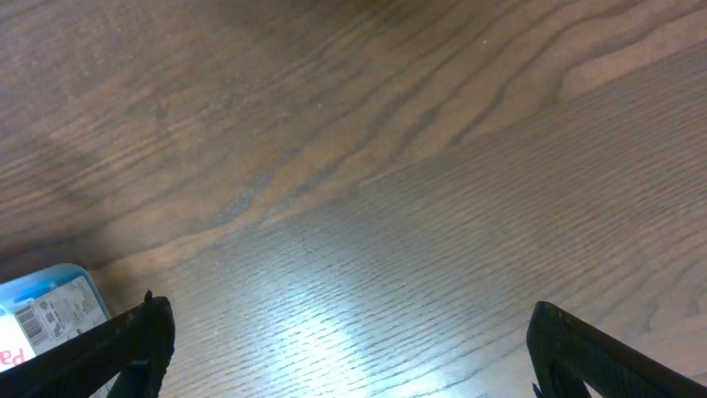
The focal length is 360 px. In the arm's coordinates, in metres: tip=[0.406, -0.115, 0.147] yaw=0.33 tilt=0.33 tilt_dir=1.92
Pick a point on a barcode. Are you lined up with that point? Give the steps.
Barcode: at (30, 324)
Where the gripper would land: (352, 225)
Gap right in the image ≈ -0.188 m
Gap up in the image ≈ -0.052 m
Image right, in the arm's axes = (cos(yaw), sin(yaw)) = (cos(0.33), sin(0.33)) = (0.946, 0.324)
Image up, in the arm's axes = (-sin(yaw), cos(yaw)) = (-0.324, 0.946)
Move = gap right × image right + gap up × image up = -0.188 × (0.946, 0.324) + (-0.052) × (-0.324, 0.946) = (-0.161, -0.110) m
Target = tip + move = (0.406, -0.115) + (-0.161, -0.110) = (0.245, -0.225) m
Length of the move = √((-0.161)² + (-0.110)²) = 0.195 m
Lined up (within 0.02 m)? 0.195 ≥ 0.02, so no
